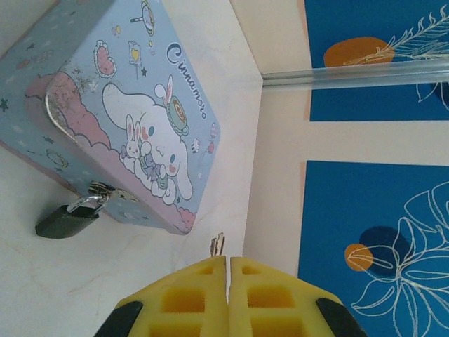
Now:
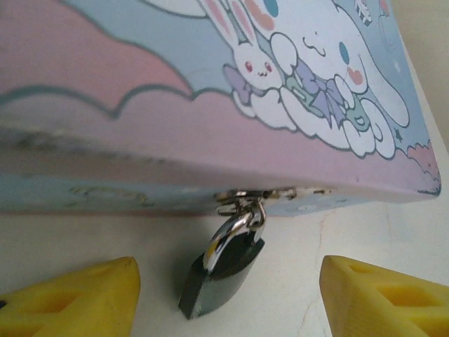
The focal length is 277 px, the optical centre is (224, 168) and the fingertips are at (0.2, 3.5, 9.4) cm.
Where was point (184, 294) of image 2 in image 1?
[43, 221]
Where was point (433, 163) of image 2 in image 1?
[191, 222]
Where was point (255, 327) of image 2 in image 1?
[65, 265]
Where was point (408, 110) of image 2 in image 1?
[192, 195]
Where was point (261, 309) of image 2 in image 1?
[74, 258]
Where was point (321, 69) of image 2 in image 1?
[157, 159]
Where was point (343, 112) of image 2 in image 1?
[156, 177]
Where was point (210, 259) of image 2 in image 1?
[71, 206]
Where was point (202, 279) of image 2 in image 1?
[63, 213]
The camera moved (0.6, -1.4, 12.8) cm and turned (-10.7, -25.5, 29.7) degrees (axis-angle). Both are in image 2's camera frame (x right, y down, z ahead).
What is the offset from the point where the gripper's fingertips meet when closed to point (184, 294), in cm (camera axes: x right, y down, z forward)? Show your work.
Match in image 1: (43, 221)
Lens distortion: small
Without the rotation = (43, 221) rotated by (10.7, 25.5, -29.7) degrees = (213, 206)
Shift in y = 206 - 294 = -88 px
Pixels from centre = 206 - 168 = 38 px
Depth = (focal length * move down - pixels from centre * move ahead) / shift = (277 * (-1.4) - 38 * 12.8) / (-88) = (-387.8 - 486.4) / (-88) = -874.2 / (-88) = 9.9 cm
Right of the camera = (x - centre x) * depth / focal length = (184 - 224) * 9.9 / 277 = -1.4 cm
Down from the camera = (y - centre y) * depth / focal length = (294 - 168) * 9.9 / 277 = 4.5 cm
Offset = (right, down, depth) - fingertips = (-1.4, 4.5, 9.9) - (0.2, 3.5, 9.4) = (-1.6, 1.0, 0.5) cm
Would closing now pinch that exact spot? maybe
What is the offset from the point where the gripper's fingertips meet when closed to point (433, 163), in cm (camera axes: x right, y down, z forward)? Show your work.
Match in image 1: (191, 222)
Lens distortion: small
Without the rotation = (191, 222) rotated by (10.7, 25.5, -29.7) degrees = (332, 150)
Shift in x = 332 - 433 = -101 px
Pixels from centre = 332 - 224 = 108 px
Depth = (focal length * move right - pixels from centre * move ahead) / shift = (277 * 0.6 - 108 * 12.8) / (-101) = (166.2 - 1382.4) / (-101) = -1216.2 / (-101) = 12.0 cm
Right of the camera = (x - centre x) * depth / focal length = (433 - 224) * 12.0 / 277 = 9.1 cm
Down from the camera = (y - centre y) * depth / focal length = (163 - 168) * 12.0 / 277 = -0.2 cm
Offset = (right, down, depth) - fingertips = (9.1, -0.2, 12.0) - (0.2, 3.5, 9.4) = (8.9, -3.7, 2.6) cm
Would closing now pinch that exact spot? no
